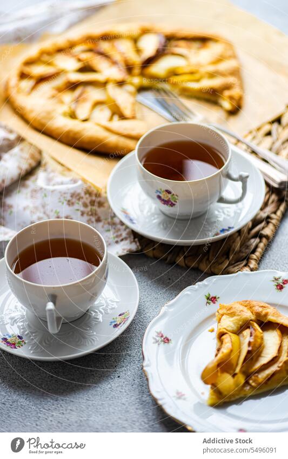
Euclidean the white ceramic plate @ (190,228)–the golden brown crust @ (92,131) = 6 inches
the second teacup @ (187,190) z distance from camera = 29 inches
est. distance the embossed saucer rim @ (190,221) to the white teacup @ (63,294) = 7 inches
the white teacup @ (63,294)-to-surface at (147,148) depth gap = 5 inches
the embossed saucer rim @ (190,221) depth estimate = 30 inches
the golden brown crust @ (92,131) z-depth = 33 inches
